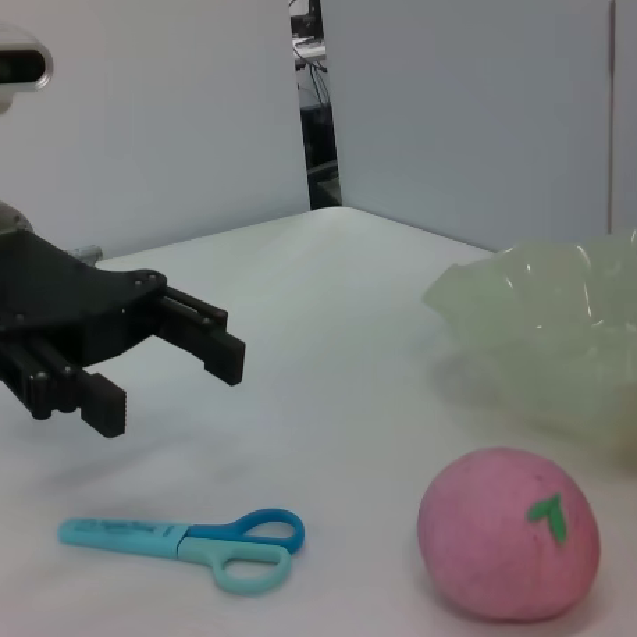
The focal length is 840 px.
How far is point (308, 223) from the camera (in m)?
0.907
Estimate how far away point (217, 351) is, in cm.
38.4
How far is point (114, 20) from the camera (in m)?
0.824
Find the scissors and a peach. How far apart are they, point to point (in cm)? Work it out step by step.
Scissors: pixel (189, 540), depth ≈ 38.5 cm
Peach: pixel (508, 533), depth ≈ 30.1 cm
Difference across the image ≈ 12.4 cm
Depth difference = 38.5 - 30.1 = 8.4 cm
Distance = sqrt(difference across the image^2 + depth difference^2) = sqrt(12.4^2 + 8.4^2) = 15.0 cm
